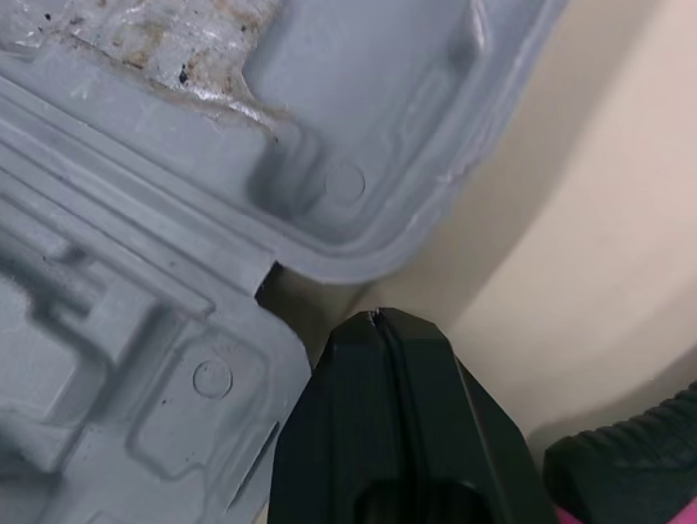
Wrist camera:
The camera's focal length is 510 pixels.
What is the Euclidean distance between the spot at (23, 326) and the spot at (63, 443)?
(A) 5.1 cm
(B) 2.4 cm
(B)
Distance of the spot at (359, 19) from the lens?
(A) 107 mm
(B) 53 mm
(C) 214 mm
(A)
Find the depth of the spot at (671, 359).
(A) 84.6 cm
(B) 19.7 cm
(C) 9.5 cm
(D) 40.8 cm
(C)
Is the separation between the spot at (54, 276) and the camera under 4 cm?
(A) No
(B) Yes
(A)
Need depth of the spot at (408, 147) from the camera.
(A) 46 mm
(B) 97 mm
(B)
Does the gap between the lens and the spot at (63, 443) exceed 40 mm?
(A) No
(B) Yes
(B)
